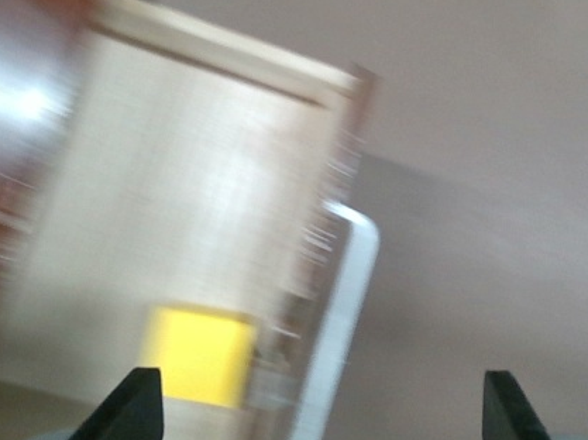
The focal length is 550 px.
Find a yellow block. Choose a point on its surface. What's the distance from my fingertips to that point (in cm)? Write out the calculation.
Where the fingertips would meet: pixel (322, 398), depth ≈ 16.4 cm
Yellow block: pixel (200, 347), depth ≈ 32.7 cm
Ahead = object depth − fingertip depth = 32.7 − 16.4 = 16.3 cm
Right of the fingertips ≈ -8.3 cm
Down from the fingertips ≈ 3.1 cm
Distance = √(ahead² + right² + down²) = √(16.3² + (-8.3)² + 3.1²) = 18.6 cm
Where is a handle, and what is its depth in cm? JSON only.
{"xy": [354, 271], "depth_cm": 49.6}
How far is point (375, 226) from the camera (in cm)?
50.3
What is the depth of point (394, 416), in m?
0.484
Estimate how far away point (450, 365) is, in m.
0.494
